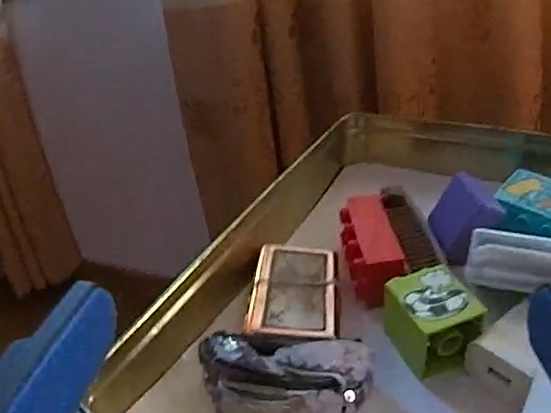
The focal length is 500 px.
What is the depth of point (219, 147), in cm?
78.3
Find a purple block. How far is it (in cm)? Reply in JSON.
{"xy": [465, 214], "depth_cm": 26.7}
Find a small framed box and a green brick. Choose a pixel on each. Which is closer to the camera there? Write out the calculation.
Small framed box: at (295, 292), depth ≈ 23.5 cm
Green brick: at (436, 316), depth ≈ 19.7 cm
Compare the depths: 19.7 < 23.5
Closer to the camera: green brick
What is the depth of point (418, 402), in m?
0.190
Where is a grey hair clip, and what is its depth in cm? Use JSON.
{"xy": [285, 390], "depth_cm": 16.7}
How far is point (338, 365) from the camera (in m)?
0.178
